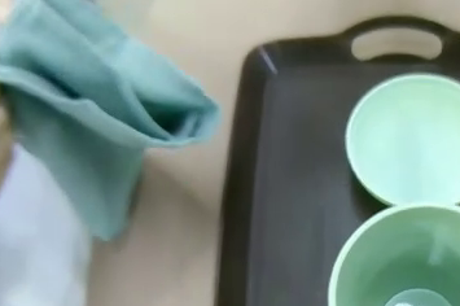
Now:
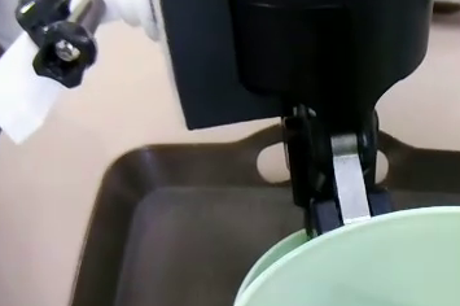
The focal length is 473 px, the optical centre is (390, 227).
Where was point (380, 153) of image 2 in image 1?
[436, 37]
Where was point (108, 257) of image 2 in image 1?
[249, 116]
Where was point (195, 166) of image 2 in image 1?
[306, 52]
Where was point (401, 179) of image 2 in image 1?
[450, 54]
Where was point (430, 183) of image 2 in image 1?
out of view
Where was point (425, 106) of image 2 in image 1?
out of view
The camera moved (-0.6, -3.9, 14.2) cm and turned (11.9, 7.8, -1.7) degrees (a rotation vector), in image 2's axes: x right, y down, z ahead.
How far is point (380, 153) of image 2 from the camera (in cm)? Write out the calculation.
Same point in image 1: (436, 37)
Lens distortion: too large to triangulate
Depth by eye ≈ 30.1 cm
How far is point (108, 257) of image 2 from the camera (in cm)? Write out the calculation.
Same point in image 1: (249, 116)
Lens distortion: too large to triangulate
Depth by eye ≈ 25.2 cm
